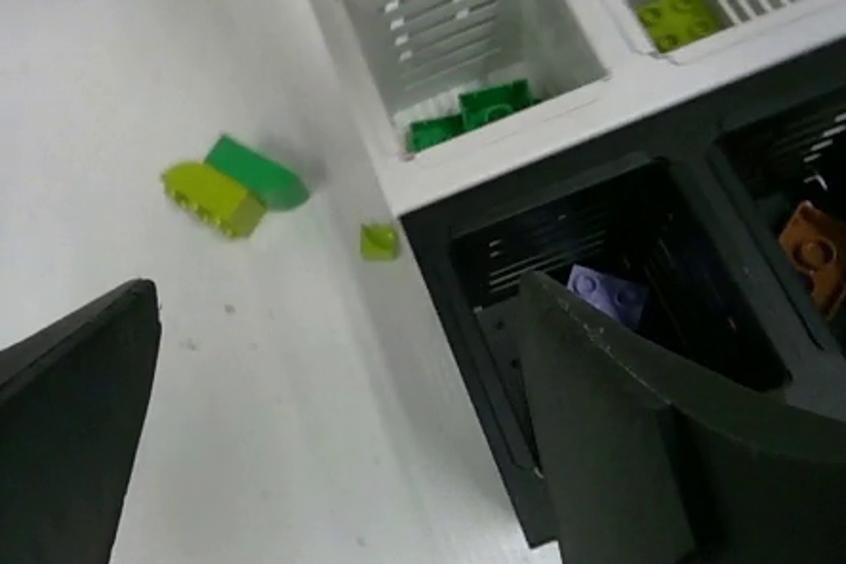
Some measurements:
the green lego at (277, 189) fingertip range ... 23.1 centimeters
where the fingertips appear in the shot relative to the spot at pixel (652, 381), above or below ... above
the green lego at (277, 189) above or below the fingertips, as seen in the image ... above
